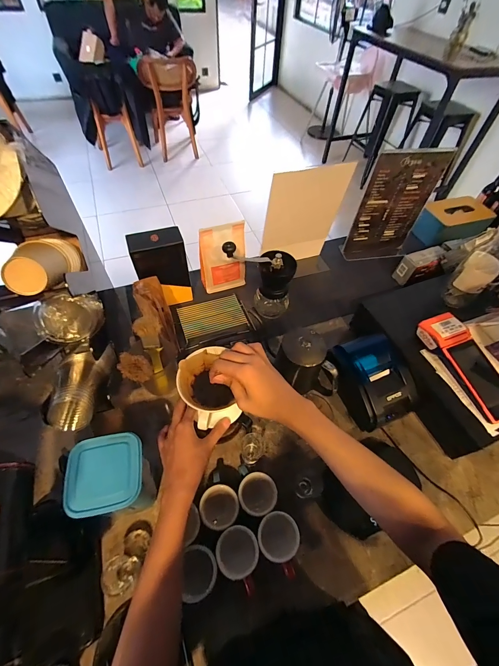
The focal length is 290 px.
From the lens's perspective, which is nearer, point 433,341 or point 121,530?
point 121,530

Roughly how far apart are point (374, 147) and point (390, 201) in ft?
6.68

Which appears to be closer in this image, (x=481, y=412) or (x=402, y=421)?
(x=481, y=412)

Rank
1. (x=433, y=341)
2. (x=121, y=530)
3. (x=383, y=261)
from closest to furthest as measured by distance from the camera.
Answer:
(x=121, y=530) < (x=433, y=341) < (x=383, y=261)

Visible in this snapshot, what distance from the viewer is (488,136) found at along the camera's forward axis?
1.83 m

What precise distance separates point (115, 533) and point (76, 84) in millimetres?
2800

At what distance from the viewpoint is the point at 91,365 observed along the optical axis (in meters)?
0.51

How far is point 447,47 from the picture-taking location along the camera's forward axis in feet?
6.18

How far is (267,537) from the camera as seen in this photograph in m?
0.48

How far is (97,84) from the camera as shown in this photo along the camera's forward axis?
208.7 centimetres

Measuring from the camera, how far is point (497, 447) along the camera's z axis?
58.5 centimetres

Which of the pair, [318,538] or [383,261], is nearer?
[318,538]

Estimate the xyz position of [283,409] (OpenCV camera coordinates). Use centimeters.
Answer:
(4.5, 10.2, 38.6)

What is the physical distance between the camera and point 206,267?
2.451 ft

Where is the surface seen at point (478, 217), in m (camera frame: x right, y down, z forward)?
(0.724, -0.367, 0.916)

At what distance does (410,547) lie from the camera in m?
0.35

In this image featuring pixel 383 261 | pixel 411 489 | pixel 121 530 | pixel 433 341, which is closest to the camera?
pixel 411 489

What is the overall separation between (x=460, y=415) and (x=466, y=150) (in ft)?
7.64

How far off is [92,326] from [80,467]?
255mm

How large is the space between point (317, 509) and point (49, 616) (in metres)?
0.41

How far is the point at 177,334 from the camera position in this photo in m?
0.70

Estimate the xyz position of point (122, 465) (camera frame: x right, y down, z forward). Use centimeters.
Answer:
(-17.8, 18.6, 40.6)

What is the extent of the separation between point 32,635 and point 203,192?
108.60 inches
